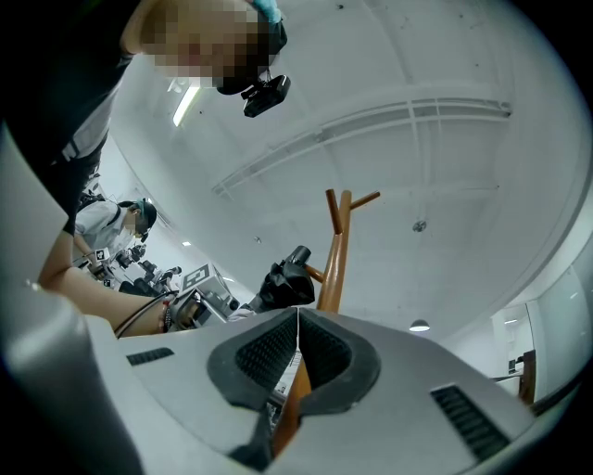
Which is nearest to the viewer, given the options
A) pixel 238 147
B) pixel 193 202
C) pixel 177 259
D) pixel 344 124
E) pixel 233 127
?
pixel 344 124

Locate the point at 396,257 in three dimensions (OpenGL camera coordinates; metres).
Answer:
(2.301, -0.492, -2.869)

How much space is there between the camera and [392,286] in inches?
137.42

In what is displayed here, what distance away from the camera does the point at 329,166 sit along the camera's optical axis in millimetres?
2090

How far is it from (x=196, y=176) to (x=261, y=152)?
217.7 centimetres

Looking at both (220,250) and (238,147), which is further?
(220,250)

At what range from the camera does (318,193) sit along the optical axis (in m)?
2.525

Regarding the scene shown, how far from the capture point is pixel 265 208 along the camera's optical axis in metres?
3.276

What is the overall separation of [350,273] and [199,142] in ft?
16.580

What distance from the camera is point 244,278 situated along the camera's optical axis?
4560 millimetres

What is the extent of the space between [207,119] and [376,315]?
7.769 meters

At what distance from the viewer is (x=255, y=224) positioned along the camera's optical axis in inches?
152.78

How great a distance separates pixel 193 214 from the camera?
3311 mm

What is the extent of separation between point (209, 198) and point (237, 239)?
56.38 inches

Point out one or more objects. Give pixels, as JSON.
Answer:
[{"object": "rack", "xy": [333, 260]}]

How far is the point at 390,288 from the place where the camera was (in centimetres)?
356.9

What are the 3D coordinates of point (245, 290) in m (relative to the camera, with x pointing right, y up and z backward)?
(-2.011, -2.081, -4.972)

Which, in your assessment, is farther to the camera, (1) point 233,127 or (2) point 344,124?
(1) point 233,127
